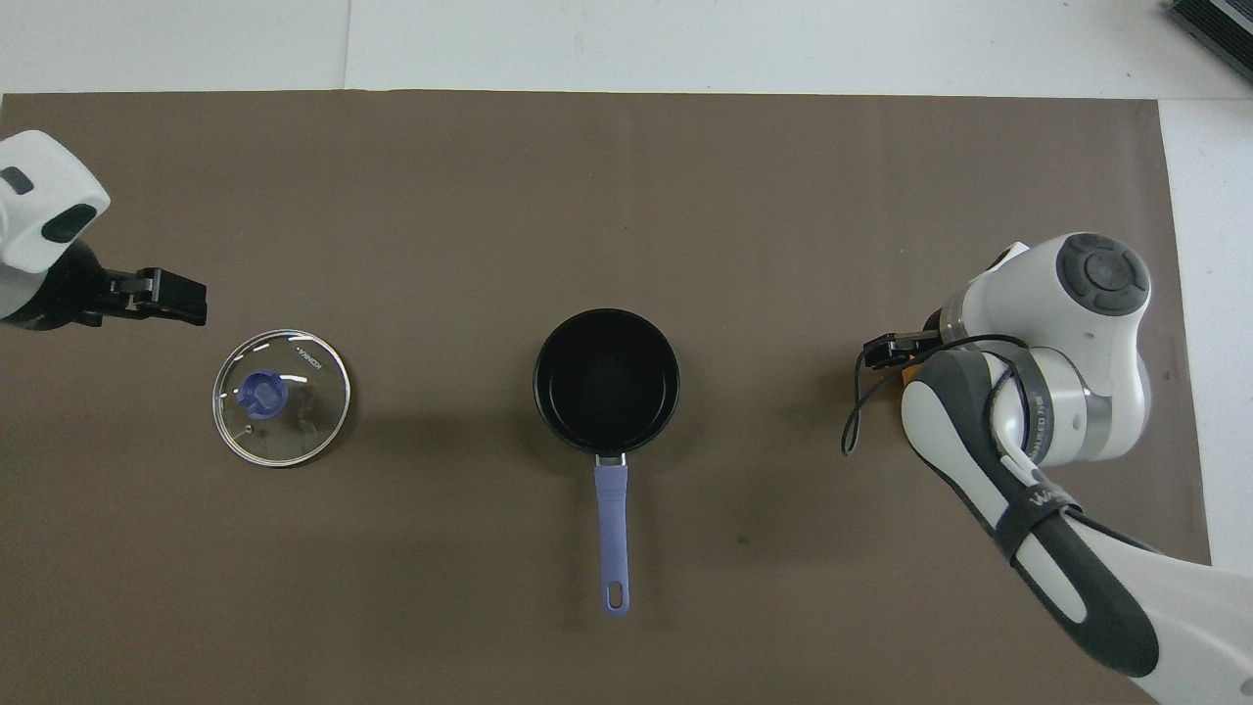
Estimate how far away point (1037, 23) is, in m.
0.96
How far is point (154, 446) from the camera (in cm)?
85.2
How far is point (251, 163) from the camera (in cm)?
91.7
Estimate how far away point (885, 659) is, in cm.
83.0
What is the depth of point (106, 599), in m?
0.82
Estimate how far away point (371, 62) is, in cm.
93.3
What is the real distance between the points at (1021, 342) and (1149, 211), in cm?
56.5
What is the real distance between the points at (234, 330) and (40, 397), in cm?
25.3
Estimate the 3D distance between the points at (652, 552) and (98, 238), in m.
0.84
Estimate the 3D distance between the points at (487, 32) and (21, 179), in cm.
65.2
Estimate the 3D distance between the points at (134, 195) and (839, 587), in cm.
106.1
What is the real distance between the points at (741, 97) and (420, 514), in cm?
70.5
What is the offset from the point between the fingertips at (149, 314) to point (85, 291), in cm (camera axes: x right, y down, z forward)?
4.4, -1.0, -12.6
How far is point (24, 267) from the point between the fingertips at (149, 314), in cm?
19.7
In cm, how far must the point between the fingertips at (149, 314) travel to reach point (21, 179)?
21.2
